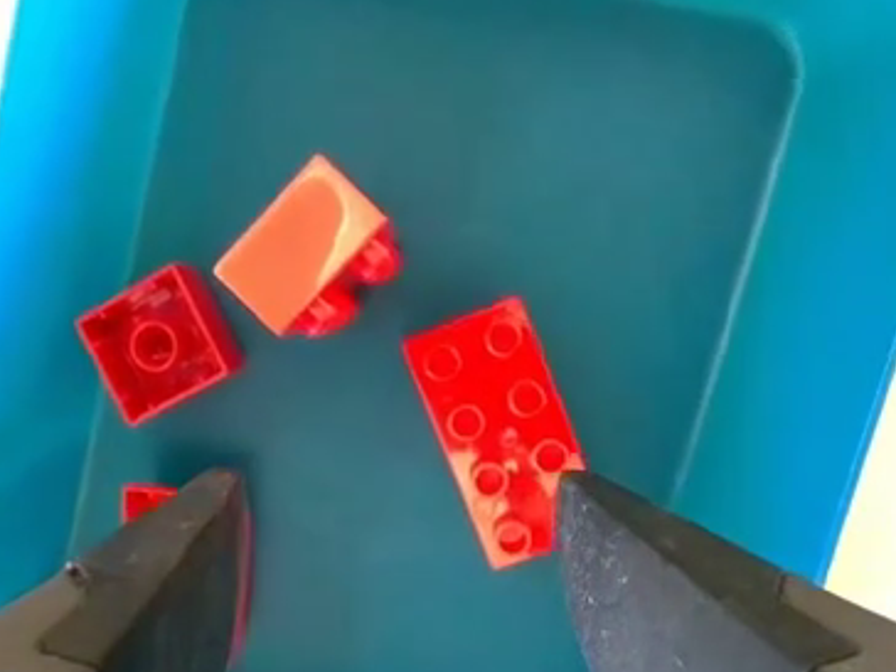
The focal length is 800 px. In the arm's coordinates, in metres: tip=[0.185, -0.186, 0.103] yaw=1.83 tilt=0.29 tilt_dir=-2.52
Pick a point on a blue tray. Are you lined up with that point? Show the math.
Blue tray: at (643, 109)
Spot straight below the gripper: (421, 422)
Offset right in the picture: about 0.059 m
Offset up in the picture: about 0.081 m
Picture right, in the arm's axes = (cos(yaw), sin(yaw)) = (cos(1.83), sin(1.83)) = (-0.256, 0.967)
Picture up, in the arm's axes = (-sin(yaw), cos(yaw)) = (-0.967, -0.256)
Move = offset right * picture right + offset up * picture up = 0.059 * (-0.256, 0.967) + 0.081 * (-0.967, -0.256) = (-0.093, 0.036) m
Goal = tip + move = (0.185, -0.186) + (-0.093, 0.036) = (0.092, -0.150) m
Distance to move = sqrt((-0.093)^2 + 0.036^2) = 0.100 m
Lined up (within 0.02 m)? 0.100 >= 0.02, so no
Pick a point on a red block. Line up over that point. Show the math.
Red block: at (473, 363)
Spot straight below the gripper: (421, 422)
Offset right in the picture: about 0.013 m
Offset up in the picture: about 0.014 m
Picture right, in the arm's axes = (cos(yaw), sin(yaw)) = (cos(1.83), sin(1.83)) = (-0.256, 0.967)
Picture up, in the arm's axes = (-sin(yaw), cos(yaw)) = (-0.967, -0.256)
Move = offset right * picture right + offset up * picture up = 0.013 * (-0.256, 0.967) + 0.014 * (-0.967, -0.256) = (-0.017, 0.009) m
Goal = tip + move = (0.185, -0.186) + (-0.017, 0.009) = (0.168, -0.177) m
Distance to move = sqrt((-0.017)^2 + 0.009^2) = 0.019 m
Lined up before moving (within 0.02 m)? 0.019 < 0.02, so yes
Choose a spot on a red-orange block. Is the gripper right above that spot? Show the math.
Red-orange block: at (316, 249)
Spot straight below the gripper: (421, 422)
Offset right in the picture: about -0.021 m
Offset up in the picture: about 0.040 m
Picture right, in the arm's axes = (cos(yaw), sin(yaw)) = (cos(1.83), sin(1.83)) = (-0.256, 0.967)
Picture up, in the arm's axes = (-sin(yaw), cos(yaw)) = (-0.967, -0.256)
Move = offset right * picture right + offset up * picture up = -0.021 * (-0.256, 0.967) + 0.040 * (-0.967, -0.256) = (-0.033, -0.031) m
Goal = tip + move = (0.185, -0.186) + (-0.033, -0.031) = (0.152, -0.217) m
Distance to move = sqrt((-0.033)^2 + (-0.031)^2) = 0.045 m
Lined up (within 0.02 m)? 0.045 >= 0.02, so no
